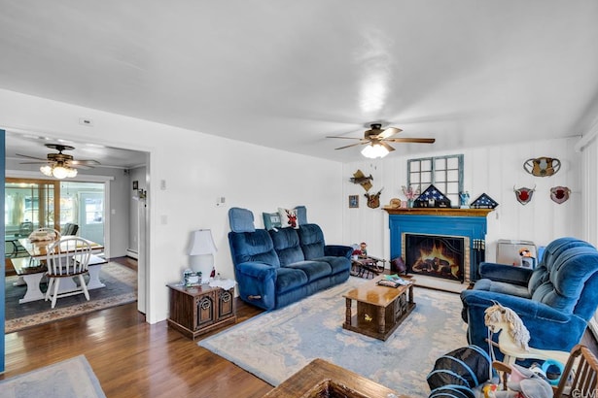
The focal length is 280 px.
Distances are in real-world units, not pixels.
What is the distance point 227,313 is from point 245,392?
1314mm

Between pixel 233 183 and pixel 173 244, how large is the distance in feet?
4.29

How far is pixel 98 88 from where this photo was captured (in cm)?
246

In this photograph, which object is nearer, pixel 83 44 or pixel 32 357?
pixel 83 44

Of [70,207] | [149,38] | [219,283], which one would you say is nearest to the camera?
[149,38]

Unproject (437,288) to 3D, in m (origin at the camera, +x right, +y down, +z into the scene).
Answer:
(2.38, 1.55, 4.89)

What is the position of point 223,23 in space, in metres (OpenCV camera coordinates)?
(-0.43, -1.00, 1.60)

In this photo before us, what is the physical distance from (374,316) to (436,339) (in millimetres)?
668

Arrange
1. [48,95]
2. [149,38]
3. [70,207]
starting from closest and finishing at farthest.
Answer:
[149,38] → [48,95] → [70,207]

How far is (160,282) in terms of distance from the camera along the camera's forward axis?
3.55 metres

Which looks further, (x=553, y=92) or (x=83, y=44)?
(x=553, y=92)

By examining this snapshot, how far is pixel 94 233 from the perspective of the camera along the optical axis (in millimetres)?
8626

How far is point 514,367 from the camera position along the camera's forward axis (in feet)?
4.30

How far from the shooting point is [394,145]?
4981 mm

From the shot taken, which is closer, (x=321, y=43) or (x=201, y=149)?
(x=321, y=43)

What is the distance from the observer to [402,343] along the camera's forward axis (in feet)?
9.84

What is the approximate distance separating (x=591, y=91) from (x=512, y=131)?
1.49 m

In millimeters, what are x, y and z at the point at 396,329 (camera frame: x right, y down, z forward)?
(1132, 1526, 3298)

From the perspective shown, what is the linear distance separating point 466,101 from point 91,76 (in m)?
3.35

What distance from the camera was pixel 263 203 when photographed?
197 inches

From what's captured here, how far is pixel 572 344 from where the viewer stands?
2.21 m

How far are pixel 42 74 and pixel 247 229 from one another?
9.69ft

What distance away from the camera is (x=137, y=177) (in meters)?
7.33
